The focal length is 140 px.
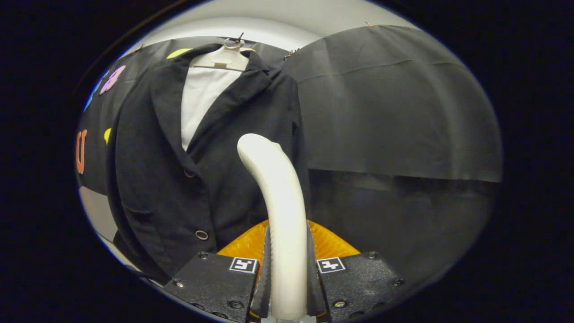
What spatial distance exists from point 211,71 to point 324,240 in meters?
0.344

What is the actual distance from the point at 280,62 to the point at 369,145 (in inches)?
30.49

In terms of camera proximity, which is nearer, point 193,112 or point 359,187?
point 193,112

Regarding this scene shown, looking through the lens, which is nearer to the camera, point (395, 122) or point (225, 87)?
point (225, 87)

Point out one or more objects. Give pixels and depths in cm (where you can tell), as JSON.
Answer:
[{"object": "hanger", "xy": [223, 58]}, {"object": "black jacket", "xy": [179, 179], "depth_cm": 16.5}, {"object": "white garment steamer", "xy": [278, 197]}]

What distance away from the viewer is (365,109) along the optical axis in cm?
32.8

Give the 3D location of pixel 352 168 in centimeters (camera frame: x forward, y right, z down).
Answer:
(36.2, 16.3, 1.3)

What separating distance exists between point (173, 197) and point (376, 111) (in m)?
0.475

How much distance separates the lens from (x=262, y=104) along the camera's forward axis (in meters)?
0.244

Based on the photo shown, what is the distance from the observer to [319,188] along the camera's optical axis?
0.455 meters

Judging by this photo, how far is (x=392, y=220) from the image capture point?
28.3cm

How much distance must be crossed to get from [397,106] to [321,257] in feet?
1.250

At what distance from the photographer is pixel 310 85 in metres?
0.481

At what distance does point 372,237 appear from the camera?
318 mm

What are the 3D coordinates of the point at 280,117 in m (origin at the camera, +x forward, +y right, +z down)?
(0.267, -0.021, -0.102)

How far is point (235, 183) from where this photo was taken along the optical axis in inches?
8.59

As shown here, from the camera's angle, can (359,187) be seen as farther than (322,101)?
No

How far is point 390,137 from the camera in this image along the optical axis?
280 millimetres
